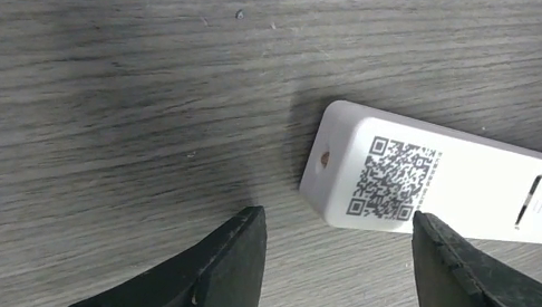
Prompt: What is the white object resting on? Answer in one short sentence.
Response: The white object is resting on a grey wood-grain surface.

Prompt: From the camera's point of view, is pixel (156, 224) more than 9.5 in away? (yes/no)
Response: no

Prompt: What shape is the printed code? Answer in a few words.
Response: Roughly square

Prompt: Tell me how far into the scene the table at (96, 27) sits, measured from the camera. [inches] Tell me briefly.
Response: The table at (96, 27) is at a depth of 4.7 in.

Prompt: Estimate how far from the lens pixel (364, 178) is. [inches] Tell me briefly.
Response: The scene depth at pixel (364, 178) is 5.5 in.

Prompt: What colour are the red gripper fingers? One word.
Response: Black

